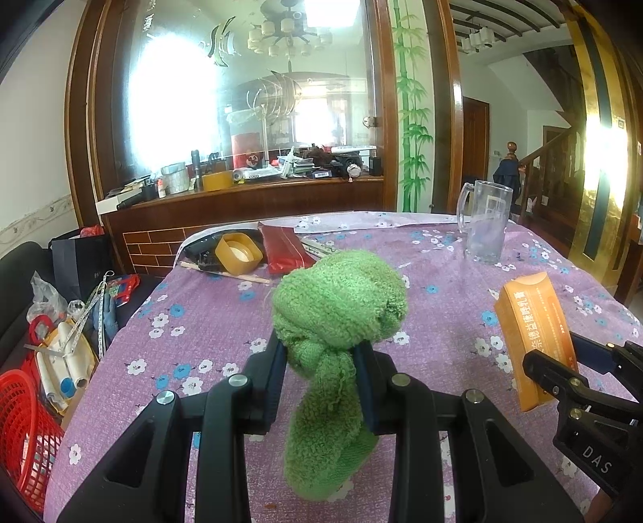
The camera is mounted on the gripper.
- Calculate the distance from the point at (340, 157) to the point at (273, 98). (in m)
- Roughly 0.352 m.
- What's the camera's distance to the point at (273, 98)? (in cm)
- Roughly 74.3 cm.
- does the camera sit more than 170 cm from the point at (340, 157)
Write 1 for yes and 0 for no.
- 0
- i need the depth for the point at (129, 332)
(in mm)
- Roughly 252 mm.
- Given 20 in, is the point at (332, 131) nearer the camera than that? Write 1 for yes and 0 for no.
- 0
